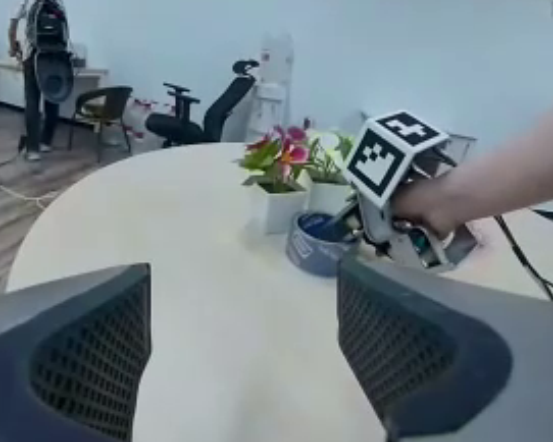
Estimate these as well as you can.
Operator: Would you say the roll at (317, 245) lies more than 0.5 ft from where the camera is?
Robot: Yes.
